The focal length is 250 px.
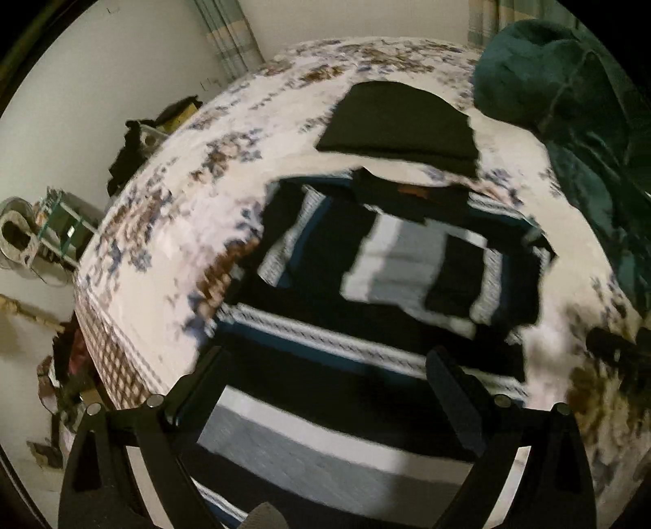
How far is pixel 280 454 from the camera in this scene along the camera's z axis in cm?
23.5

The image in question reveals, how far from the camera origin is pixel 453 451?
0.648 ft

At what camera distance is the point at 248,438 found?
248 mm

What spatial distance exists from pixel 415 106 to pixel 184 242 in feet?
1.747

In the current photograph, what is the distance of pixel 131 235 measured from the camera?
1.586ft

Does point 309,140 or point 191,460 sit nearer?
point 191,460

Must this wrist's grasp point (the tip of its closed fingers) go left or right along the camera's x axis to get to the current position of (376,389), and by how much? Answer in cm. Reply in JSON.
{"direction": "right", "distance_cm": 5.4}

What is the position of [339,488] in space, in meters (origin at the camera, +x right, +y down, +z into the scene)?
(0.014, 0.241, 0.206)

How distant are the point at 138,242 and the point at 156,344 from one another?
0.283m

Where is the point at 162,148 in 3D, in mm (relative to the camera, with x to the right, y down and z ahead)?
(-591, -455, 672)

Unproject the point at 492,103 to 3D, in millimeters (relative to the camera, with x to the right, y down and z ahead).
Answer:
(363, -378, 360)

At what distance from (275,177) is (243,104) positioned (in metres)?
0.451

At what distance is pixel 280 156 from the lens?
44.7 centimetres

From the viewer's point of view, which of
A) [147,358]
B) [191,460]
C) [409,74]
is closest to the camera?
[191,460]

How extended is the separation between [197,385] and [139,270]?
48.2 centimetres

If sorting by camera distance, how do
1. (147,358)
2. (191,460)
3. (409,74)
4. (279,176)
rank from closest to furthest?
(191,460) < (147,358) < (279,176) < (409,74)

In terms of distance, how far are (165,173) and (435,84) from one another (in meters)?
0.784

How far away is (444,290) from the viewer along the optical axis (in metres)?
0.278

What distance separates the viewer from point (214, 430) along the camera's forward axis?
0.258m

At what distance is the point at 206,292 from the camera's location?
346mm

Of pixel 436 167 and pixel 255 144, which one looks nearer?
pixel 436 167

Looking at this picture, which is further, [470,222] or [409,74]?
[409,74]

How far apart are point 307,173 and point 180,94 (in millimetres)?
1805

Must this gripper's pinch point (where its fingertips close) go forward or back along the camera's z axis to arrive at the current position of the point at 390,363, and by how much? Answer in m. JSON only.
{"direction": "forward", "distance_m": 0.127}

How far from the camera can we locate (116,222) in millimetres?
549

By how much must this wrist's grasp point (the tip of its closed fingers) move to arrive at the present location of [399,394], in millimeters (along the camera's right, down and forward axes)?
(78, 95, 110)

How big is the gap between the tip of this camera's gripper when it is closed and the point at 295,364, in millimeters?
167
